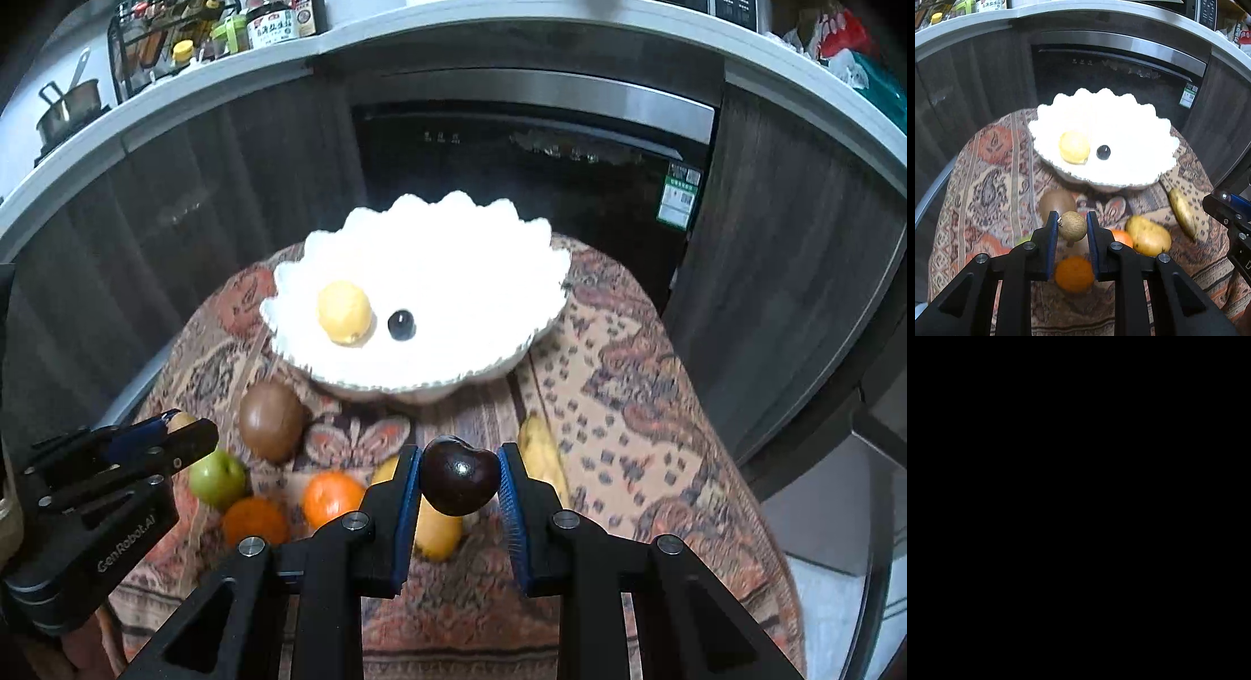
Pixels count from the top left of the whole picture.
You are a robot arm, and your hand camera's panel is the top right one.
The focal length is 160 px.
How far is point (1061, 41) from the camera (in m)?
0.39
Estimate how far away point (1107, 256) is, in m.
0.07
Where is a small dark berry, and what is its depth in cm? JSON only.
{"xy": [1103, 152], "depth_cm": 28.7}
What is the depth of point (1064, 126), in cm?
33.9
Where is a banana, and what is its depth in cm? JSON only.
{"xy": [1182, 213], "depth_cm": 21.2}
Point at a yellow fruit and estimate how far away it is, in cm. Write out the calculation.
Position in the image: (1074, 147)
Edges: (1074, 130), (1074, 164)
Apparent size = 164 - 130 = 34 px
Real size ≈ 5.9 cm
Distance from the camera = focal length × real size / apparent size = 160 × 5.9 / 34 = 27.8 cm
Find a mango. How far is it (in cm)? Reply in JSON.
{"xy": [1148, 239], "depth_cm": 18.3}
